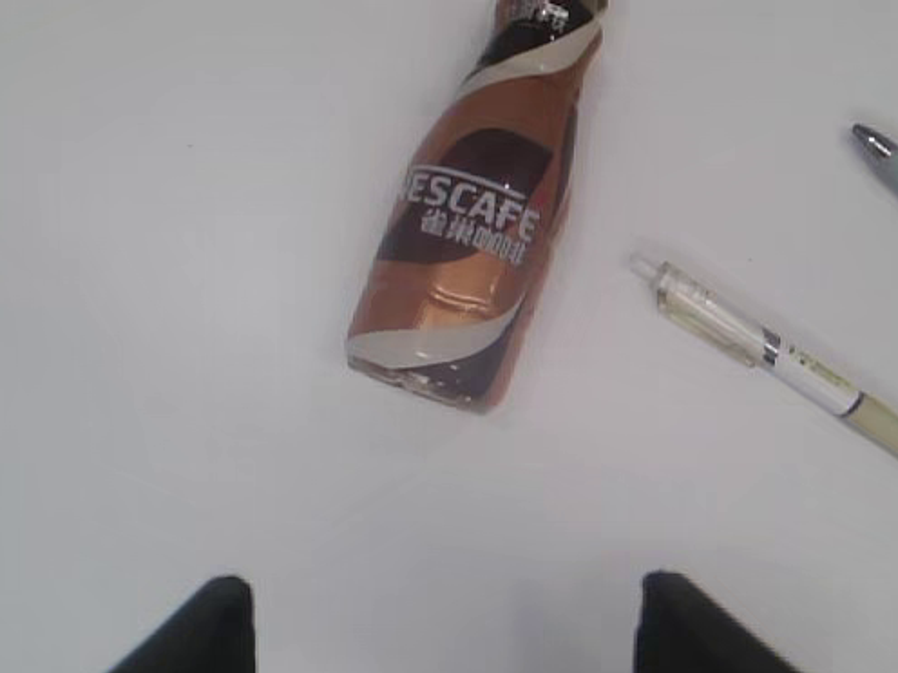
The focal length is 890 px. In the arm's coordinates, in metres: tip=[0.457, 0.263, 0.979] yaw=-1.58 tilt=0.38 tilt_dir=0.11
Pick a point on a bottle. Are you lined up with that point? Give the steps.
Bottle: at (473, 227)
Going straight down, the gripper lands at: (462, 488)
Gap right in the image ≈ 0.003 m
Gap up in the image ≈ 0.089 m
Image right, in the arm's axes = (cos(yaw), sin(yaw)) = (cos(-1.58), sin(-1.58)) = (-0.009, -1.000)
Image up, in the arm's axes = (-sin(yaw), cos(yaw)) = (1.000, -0.009)
Move = gap right * image right + gap up * image up = 0.003 * (-0.009, -1.000) + 0.089 * (1.000, -0.009) = (0.089, -0.004) m
New position = tip + move = (0.457, 0.263) + (0.089, -0.004) = (0.546, 0.259) m
Length of the move = sqrt(0.089^2 + (-0.004)^2) = 0.089 m
Lined up (within 0.02 m)? 0.089 >= 0.02, so no
